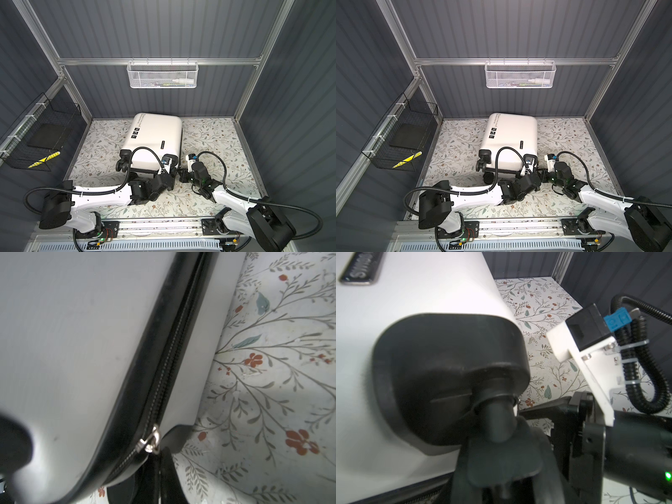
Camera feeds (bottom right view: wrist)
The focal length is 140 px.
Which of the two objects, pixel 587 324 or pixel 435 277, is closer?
pixel 435 277

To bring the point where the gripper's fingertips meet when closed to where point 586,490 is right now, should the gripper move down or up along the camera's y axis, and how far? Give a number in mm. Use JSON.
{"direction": "down", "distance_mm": 23}

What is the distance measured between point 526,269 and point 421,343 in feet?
2.229

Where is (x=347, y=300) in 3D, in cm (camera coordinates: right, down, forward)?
(-7.8, -3.6, 7.1)

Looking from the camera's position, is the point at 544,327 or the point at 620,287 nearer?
the point at 544,327

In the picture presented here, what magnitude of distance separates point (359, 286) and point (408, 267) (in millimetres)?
29

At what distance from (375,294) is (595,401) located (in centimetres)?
17.4

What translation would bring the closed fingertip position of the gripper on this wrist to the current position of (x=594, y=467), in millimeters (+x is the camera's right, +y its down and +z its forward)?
(61, 6, 1)

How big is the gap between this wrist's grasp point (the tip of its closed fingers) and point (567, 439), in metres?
0.066

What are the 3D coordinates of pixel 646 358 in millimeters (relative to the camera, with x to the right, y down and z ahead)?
(117, -15, 115)

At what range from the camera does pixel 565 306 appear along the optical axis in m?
0.505

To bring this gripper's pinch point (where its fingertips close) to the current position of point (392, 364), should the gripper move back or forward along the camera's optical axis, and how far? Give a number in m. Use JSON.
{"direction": "back", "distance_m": 0.035}

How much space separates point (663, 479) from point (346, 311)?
0.678 ft

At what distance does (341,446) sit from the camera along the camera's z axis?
2.57 inches

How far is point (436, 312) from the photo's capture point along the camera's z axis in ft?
0.242

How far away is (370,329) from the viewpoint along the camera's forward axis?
6.5cm

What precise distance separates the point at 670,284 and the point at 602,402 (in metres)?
0.497

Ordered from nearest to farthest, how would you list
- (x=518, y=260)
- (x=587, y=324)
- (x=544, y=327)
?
1. (x=587, y=324)
2. (x=544, y=327)
3. (x=518, y=260)

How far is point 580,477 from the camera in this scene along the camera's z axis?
10.0 centimetres

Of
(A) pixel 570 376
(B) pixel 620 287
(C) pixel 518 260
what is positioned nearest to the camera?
(A) pixel 570 376

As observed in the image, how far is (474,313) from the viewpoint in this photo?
0.256ft

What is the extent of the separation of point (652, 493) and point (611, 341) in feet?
0.359

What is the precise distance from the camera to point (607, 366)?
0.122 metres

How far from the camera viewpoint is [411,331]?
6.5 cm

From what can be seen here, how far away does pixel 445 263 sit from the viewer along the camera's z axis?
0.324 ft

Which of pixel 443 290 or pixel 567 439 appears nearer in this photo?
pixel 443 290

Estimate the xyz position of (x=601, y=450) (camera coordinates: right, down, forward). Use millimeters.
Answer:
(64, 45, 92)
